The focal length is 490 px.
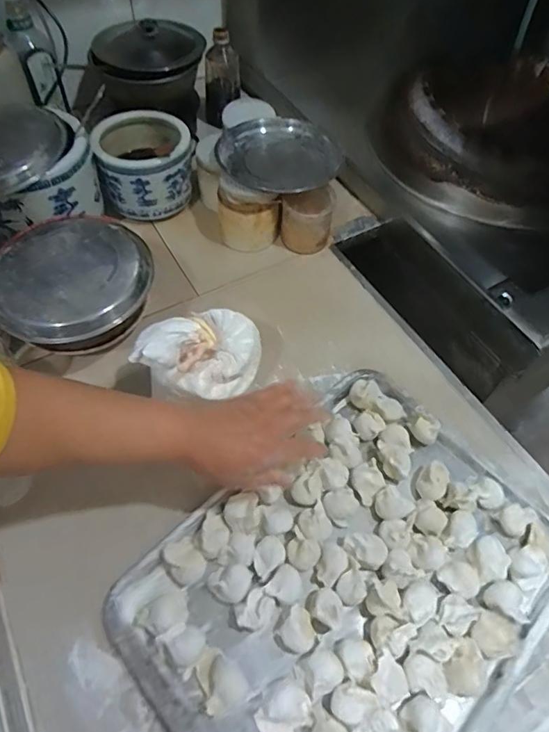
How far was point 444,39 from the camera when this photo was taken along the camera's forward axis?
4.250 ft

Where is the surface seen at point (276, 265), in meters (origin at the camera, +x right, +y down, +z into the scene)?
(0.003, -0.167, 0.798)

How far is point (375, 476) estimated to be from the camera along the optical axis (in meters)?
0.590

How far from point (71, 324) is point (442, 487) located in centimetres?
47.2

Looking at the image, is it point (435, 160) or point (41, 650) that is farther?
point (435, 160)

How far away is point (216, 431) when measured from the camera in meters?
0.463

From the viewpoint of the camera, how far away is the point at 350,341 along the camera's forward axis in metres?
0.719

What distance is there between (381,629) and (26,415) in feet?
1.281

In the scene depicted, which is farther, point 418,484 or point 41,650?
point 418,484

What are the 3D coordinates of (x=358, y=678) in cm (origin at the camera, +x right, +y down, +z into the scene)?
(7.9, 28.8, 49.5)

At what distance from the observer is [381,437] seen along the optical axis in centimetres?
62.5

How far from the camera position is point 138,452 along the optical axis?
1.410ft

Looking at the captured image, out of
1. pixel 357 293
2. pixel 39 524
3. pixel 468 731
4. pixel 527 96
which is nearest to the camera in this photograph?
pixel 468 731

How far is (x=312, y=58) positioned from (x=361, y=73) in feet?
0.487

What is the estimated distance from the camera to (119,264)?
61.5 centimetres

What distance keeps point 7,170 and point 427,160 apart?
68.9 cm

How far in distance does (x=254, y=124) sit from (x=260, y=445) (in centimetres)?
58.2

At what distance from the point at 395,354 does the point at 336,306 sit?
120 millimetres

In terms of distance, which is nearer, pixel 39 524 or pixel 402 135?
pixel 39 524

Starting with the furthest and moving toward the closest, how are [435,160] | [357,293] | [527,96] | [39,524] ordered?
[527,96]
[435,160]
[357,293]
[39,524]

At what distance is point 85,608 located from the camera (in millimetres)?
534

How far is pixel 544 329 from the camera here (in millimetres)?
699

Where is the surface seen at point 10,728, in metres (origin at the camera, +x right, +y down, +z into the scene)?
(-0.221, 0.300, 0.449)
